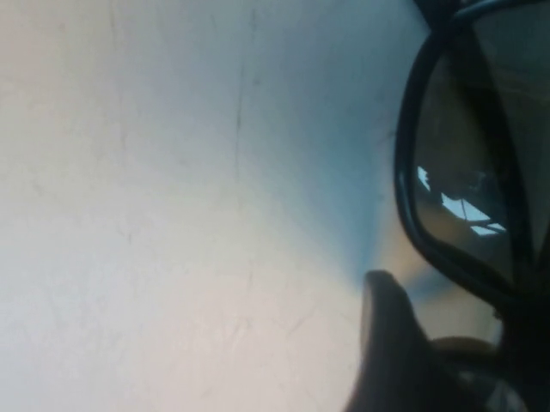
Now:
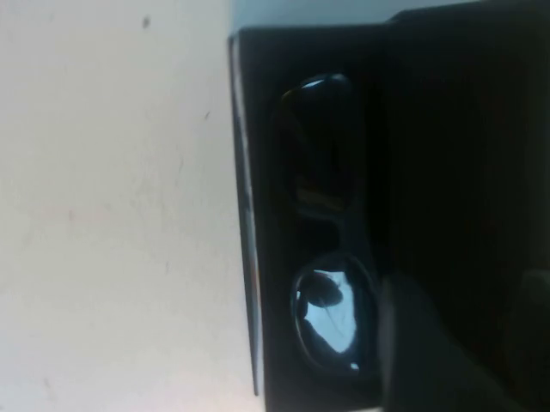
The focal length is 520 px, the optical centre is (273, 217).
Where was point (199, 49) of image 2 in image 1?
out of view
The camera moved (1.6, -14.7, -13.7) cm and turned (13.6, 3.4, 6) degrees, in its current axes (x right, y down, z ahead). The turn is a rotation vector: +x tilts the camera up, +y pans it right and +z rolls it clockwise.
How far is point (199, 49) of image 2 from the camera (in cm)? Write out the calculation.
In image 1: out of view, so can't triangulate
Depth ≈ 23.0 cm
